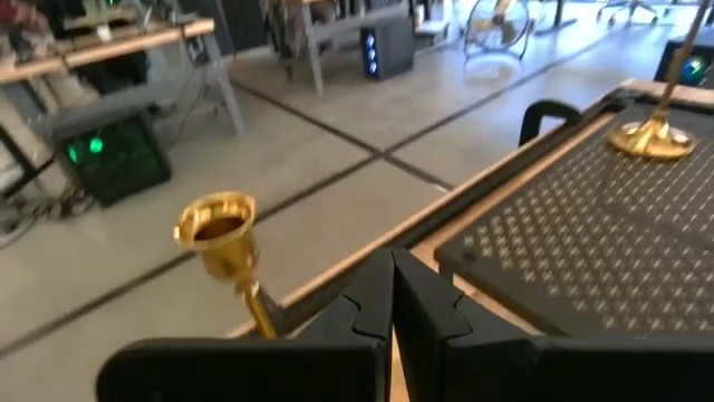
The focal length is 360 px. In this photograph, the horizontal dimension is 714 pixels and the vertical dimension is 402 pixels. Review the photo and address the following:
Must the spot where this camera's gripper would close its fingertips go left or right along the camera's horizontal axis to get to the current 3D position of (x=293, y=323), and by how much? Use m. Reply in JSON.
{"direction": "left", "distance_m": 0.079}

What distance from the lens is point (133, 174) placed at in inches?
89.55

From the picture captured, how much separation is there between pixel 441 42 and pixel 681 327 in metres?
4.614

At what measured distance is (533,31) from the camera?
3906 millimetres

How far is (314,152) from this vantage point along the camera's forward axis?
8.225 feet

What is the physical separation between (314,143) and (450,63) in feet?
6.375

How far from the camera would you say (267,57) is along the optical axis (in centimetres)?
488.3

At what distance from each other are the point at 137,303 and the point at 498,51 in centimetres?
383.4

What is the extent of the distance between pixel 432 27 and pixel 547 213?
4.560 m

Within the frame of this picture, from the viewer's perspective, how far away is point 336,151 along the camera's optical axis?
2483 mm

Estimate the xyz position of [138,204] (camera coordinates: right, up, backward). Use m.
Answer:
(-1.368, 0.002, -2.225)

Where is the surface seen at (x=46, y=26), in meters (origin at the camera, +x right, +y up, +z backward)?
(-1.852, 1.058, -2.117)

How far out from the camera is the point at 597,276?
21.9 centimetres

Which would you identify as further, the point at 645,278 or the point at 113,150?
the point at 113,150

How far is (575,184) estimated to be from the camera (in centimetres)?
29.4

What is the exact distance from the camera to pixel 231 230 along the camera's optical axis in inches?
5.53

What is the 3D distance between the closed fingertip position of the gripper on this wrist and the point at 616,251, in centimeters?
20.0

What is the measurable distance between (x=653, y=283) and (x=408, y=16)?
149.28 inches

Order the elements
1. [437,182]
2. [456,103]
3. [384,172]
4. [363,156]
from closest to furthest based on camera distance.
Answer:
[437,182] < [384,172] < [363,156] < [456,103]

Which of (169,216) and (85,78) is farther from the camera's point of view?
(85,78)

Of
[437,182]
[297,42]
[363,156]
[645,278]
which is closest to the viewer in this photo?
[645,278]

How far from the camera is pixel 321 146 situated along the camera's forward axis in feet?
8.386

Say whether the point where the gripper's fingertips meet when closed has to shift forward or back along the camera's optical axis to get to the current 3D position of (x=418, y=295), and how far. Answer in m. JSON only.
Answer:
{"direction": "back", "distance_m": 0.036}

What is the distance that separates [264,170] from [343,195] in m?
0.654

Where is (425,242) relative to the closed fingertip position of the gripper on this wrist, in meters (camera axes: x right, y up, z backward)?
(0.074, -0.029, -0.348)

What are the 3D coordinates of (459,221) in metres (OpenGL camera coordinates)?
(0.133, -0.022, -0.483)

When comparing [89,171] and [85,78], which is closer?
[89,171]
